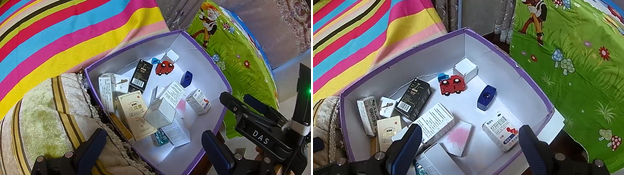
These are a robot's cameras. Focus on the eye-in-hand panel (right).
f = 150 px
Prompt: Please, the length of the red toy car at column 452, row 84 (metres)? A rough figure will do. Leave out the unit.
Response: 0.05

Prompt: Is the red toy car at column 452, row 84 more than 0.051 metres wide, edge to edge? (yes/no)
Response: No

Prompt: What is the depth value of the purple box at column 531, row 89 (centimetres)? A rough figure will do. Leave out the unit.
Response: 24

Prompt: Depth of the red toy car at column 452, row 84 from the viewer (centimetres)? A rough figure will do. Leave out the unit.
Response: 32

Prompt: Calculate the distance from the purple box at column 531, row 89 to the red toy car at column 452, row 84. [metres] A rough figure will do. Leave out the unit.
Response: 0.16

